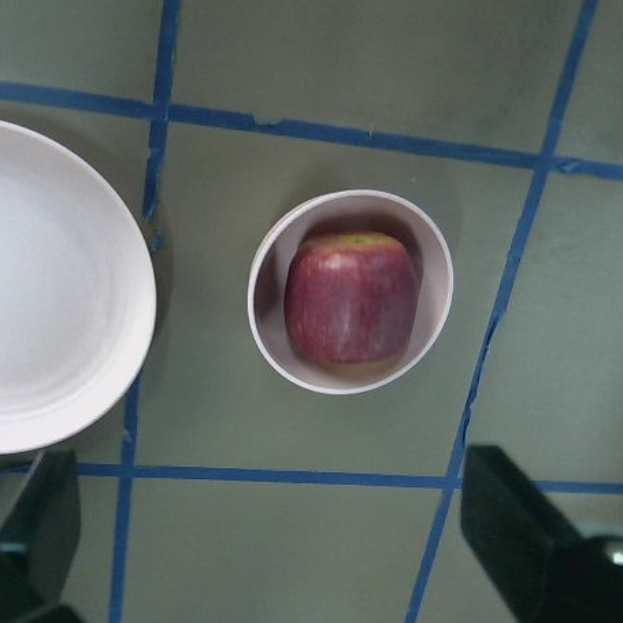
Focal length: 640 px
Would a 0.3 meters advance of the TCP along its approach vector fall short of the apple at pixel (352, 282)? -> No.
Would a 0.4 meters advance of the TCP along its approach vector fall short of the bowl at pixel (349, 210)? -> No.
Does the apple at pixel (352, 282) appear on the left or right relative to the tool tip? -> Right.
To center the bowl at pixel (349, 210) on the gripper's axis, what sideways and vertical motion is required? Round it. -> 6 centimeters right, 5 centimeters up.
